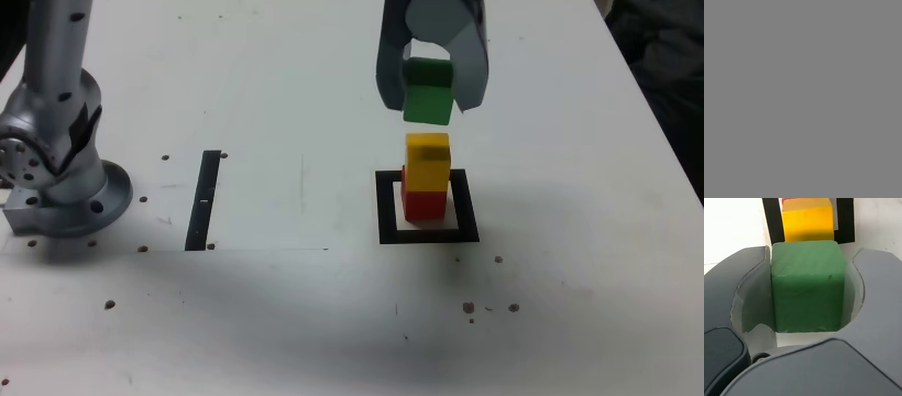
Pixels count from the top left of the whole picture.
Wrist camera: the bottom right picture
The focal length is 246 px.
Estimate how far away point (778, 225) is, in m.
0.285
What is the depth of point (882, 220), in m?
0.270
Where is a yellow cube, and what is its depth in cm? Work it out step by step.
Pixel: (808, 220)
Opposite edges: (782, 219), (832, 217)
Size in the image = √((832 − 782)² + (219 − 217)²) = 50 px
Physical size ≈ 3.9 cm
Depth = focal length × physical size / size in the image = 246 × 3.9 / 50 = 19.2 cm
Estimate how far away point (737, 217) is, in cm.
28.5
